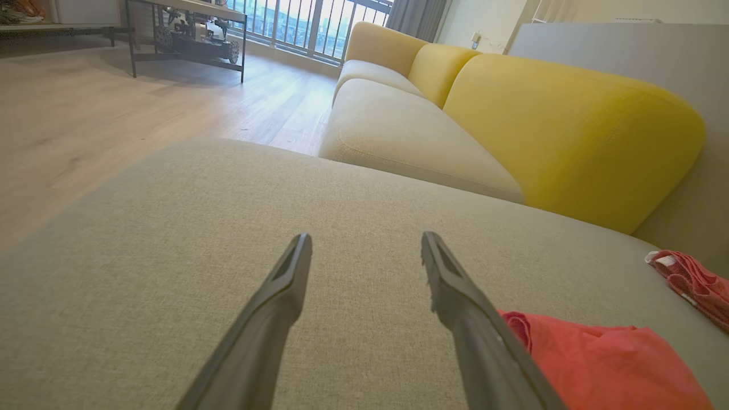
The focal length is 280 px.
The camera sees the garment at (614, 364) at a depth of 8.2 in.
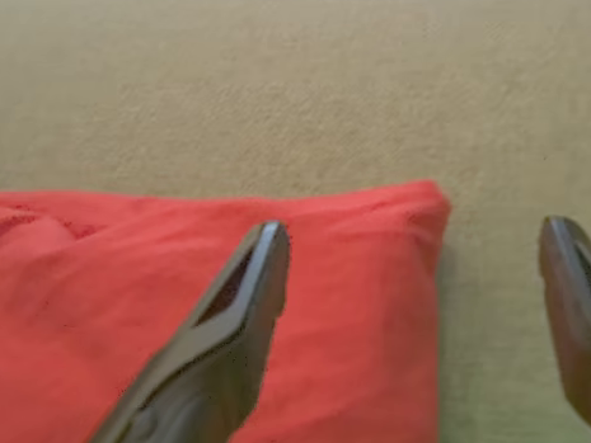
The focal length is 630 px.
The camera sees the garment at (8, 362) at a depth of 7.0 in.
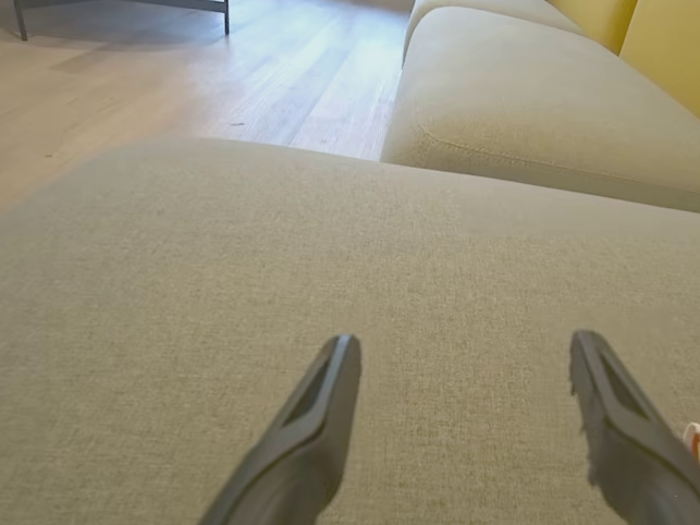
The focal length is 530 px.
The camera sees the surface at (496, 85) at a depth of 31.6 in.
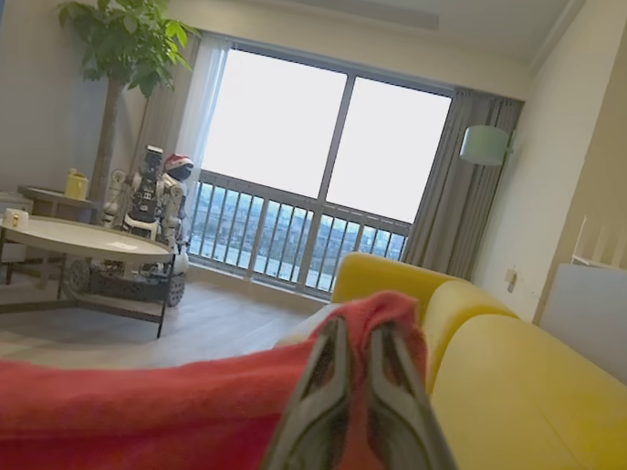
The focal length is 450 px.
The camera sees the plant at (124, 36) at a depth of 124.8 in.
